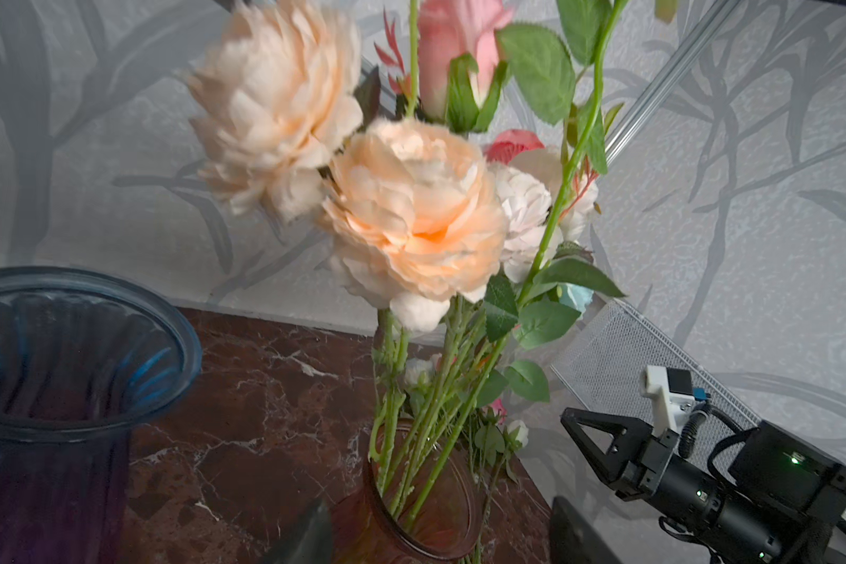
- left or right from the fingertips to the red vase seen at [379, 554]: left
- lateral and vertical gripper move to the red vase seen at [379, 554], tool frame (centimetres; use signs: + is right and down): -4, 15
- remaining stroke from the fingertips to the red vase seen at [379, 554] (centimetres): 8
